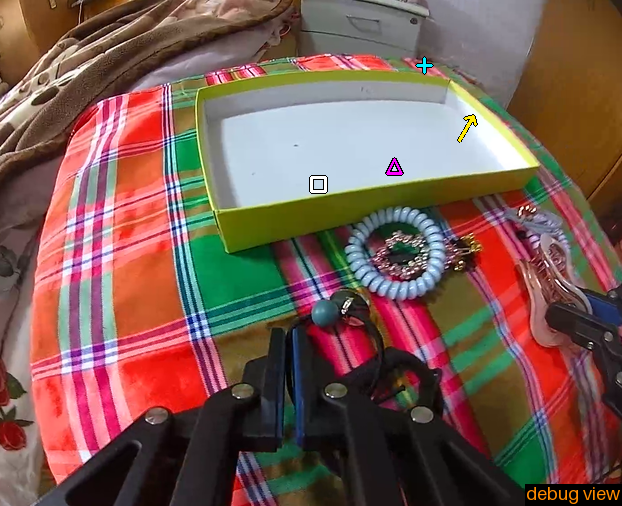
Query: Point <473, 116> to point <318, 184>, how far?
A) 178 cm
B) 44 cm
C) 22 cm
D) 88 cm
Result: C) 22 cm
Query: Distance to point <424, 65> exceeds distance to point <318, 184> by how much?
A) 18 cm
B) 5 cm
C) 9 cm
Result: A) 18 cm
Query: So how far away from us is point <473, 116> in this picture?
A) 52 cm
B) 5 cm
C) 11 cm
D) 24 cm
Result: D) 24 cm
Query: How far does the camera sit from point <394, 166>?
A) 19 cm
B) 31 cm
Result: A) 19 cm
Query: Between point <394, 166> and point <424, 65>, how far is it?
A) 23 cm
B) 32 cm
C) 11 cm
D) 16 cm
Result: B) 32 cm
